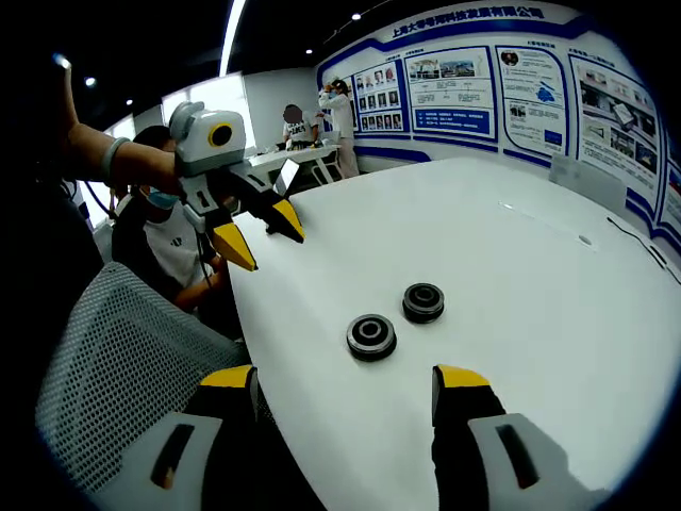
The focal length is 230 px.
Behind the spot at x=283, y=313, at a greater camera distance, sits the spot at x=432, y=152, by 80.6 inches.
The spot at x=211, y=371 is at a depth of 6.2 inches.
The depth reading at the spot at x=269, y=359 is 7.6 inches.
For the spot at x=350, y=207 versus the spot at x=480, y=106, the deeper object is the spot at x=480, y=106.
